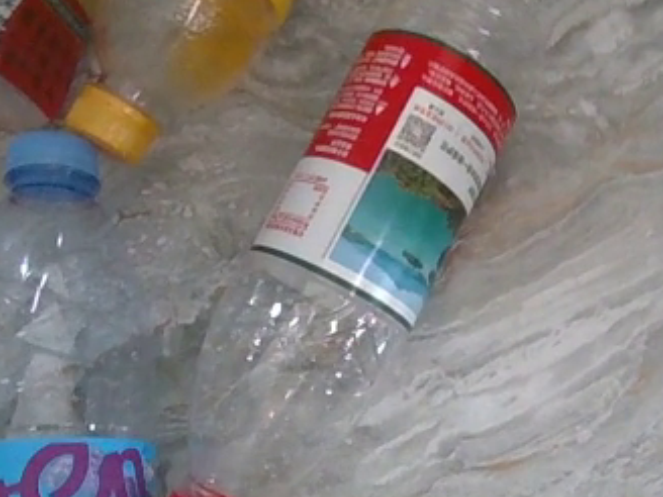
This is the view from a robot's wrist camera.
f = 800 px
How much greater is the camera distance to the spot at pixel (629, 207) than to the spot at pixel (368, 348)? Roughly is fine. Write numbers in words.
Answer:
five centimetres
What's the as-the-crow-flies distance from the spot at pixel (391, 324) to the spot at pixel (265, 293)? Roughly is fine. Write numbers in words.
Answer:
four centimetres
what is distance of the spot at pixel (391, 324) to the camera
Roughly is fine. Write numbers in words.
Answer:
twenty-six centimetres
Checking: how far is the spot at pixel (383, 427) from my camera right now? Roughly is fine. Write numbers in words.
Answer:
thirty centimetres
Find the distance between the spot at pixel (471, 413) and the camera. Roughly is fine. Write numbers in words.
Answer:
thirty centimetres
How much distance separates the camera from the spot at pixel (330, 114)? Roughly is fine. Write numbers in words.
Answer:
twenty-eight centimetres
